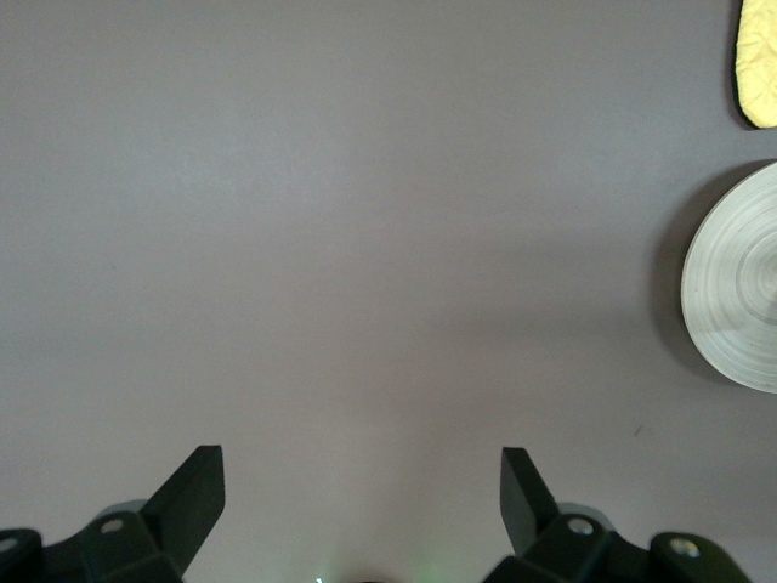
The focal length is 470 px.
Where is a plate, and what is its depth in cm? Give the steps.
Location: (735, 293)
Endpoints: (728, 191), (728, 378)
Size in pixels = 378 − 191 = 187 px
Actual size ≈ 23.7 cm
Distance = focal length × actual size / size in pixels = 470 × 23.7 / 187 = 59.6 cm
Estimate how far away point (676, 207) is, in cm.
59.6
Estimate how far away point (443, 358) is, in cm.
63.9
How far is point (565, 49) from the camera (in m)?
0.561
